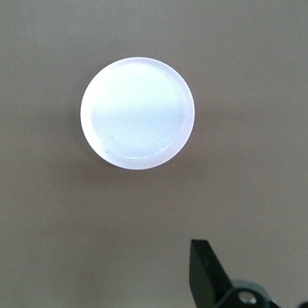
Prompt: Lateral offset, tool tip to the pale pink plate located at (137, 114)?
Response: Right 5.1 cm.

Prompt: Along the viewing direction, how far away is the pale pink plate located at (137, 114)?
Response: ~56.8 cm.

